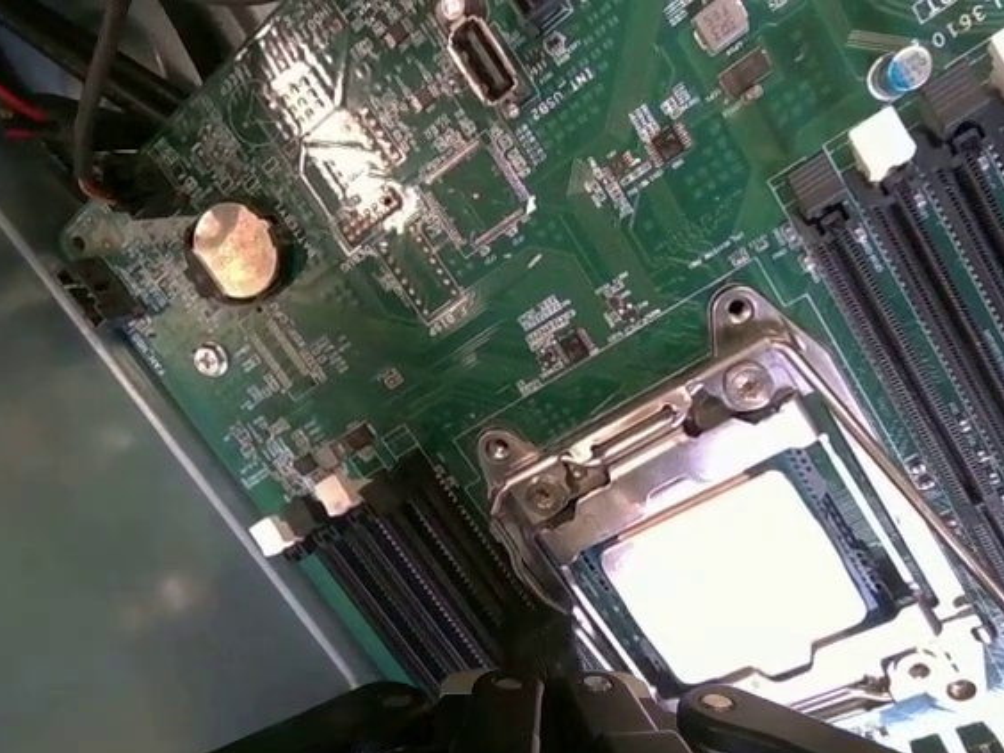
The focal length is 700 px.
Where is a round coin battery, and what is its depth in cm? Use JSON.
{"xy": [237, 248], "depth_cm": 14.6}
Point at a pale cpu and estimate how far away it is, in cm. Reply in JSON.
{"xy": [736, 554], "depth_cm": 14.0}
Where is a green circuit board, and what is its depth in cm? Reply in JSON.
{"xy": [600, 212], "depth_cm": 13.1}
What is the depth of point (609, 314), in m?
0.137
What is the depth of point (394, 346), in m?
0.150
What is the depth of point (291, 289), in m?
0.151
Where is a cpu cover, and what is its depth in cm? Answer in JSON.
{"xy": [691, 467], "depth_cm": 13.6}
